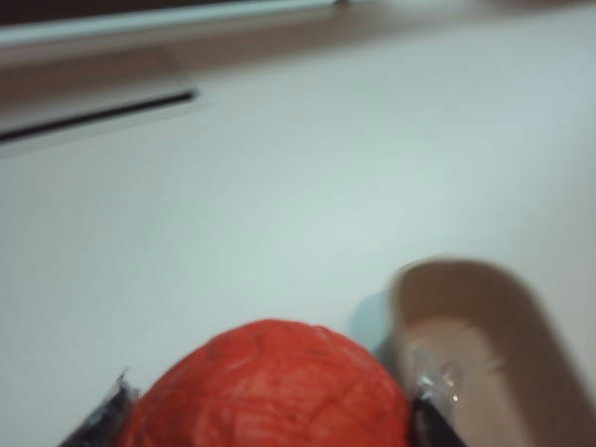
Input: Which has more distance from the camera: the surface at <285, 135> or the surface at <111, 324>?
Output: the surface at <285, 135>
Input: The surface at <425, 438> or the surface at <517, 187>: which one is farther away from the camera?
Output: the surface at <517, 187>
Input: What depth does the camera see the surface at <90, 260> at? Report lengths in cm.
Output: 30.2 cm
